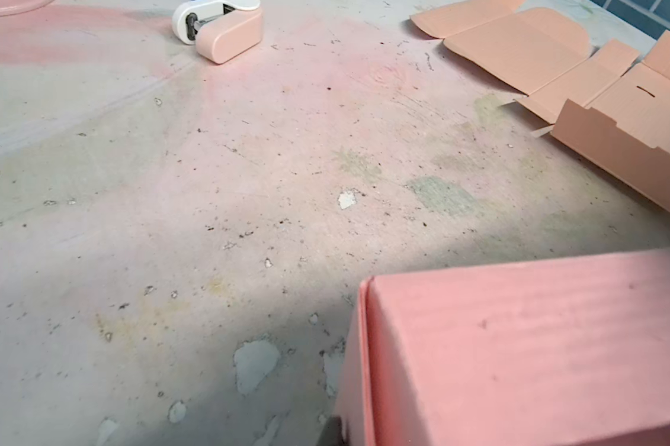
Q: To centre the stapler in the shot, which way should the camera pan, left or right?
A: Left.
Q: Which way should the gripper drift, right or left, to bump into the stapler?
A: Left.
